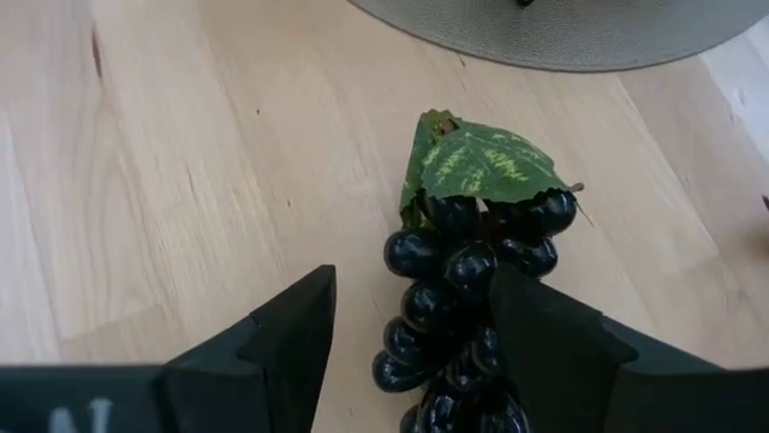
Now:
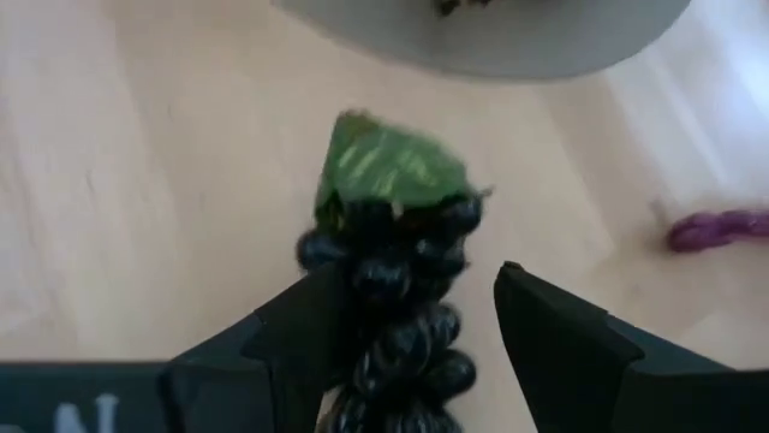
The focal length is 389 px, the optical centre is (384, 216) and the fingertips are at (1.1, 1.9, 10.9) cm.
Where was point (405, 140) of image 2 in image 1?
[490, 136]
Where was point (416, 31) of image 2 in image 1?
[494, 25]
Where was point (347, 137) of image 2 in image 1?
[431, 136]
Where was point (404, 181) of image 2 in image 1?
[493, 177]
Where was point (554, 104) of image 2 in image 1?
[643, 93]
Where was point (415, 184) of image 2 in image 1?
[504, 181]
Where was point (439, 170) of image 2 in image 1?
[529, 166]
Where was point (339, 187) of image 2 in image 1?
[426, 185]
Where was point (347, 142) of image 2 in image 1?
[432, 141]
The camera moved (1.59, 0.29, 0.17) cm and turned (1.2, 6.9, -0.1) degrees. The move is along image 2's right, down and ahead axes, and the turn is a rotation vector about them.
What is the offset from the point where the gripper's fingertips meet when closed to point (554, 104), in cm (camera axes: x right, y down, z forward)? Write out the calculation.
In image 1: (643, 93)
Lens distortion: small, but the point shifts too little to triangulate reliably
Depth ≈ 21.5 cm
Right of the camera ≈ 9.5 cm
Down from the camera ≈ -6.3 cm
From the fingertips = (right, down, depth) − fingertips = (9.5, -6.3, 21.5) − (1.1, 1.9, 10.9) = (8.4, -8.2, 10.6) cm
Between the fingers? no
